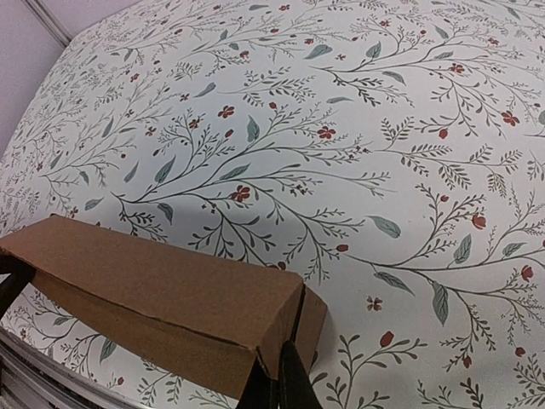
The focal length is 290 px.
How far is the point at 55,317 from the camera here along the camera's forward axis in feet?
0.771

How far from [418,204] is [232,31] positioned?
32.3 centimetres

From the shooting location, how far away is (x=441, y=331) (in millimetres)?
157

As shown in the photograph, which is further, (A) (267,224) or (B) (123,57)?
(B) (123,57)

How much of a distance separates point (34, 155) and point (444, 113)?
0.580 m

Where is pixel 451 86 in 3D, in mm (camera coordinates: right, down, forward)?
(171, -112, 228)

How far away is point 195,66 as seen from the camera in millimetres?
329

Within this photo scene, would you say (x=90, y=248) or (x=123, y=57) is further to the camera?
(x=123, y=57)

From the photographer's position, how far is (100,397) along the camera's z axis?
0.624 ft

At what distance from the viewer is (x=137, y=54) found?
1.291 ft

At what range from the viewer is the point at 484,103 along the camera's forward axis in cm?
21.2

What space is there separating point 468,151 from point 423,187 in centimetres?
5.7

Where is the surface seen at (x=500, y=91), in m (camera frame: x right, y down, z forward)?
(0.225, -0.110, 0.212)

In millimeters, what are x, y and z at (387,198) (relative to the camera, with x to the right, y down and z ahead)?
(84, -3, 204)

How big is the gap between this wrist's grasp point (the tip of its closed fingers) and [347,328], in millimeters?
99

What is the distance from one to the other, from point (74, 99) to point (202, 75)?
0.277 m

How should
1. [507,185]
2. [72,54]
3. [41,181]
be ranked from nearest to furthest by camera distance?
[507,185] → [41,181] → [72,54]

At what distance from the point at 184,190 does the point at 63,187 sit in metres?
0.203

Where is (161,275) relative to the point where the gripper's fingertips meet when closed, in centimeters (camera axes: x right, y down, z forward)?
(-4.5, -2.4, 1.2)

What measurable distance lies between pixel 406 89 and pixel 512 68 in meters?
0.144

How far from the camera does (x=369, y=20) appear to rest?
11.52 inches

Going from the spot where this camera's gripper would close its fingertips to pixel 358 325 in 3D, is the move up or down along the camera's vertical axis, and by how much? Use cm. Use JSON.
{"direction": "down", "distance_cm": 2.8}

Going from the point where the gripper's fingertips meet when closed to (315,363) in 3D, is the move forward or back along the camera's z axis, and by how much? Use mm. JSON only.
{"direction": "back", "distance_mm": 18}

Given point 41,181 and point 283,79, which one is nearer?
point 283,79

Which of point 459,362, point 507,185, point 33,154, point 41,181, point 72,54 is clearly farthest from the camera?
point 72,54

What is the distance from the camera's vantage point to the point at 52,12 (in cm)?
51.2

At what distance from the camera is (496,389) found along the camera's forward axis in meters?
0.127
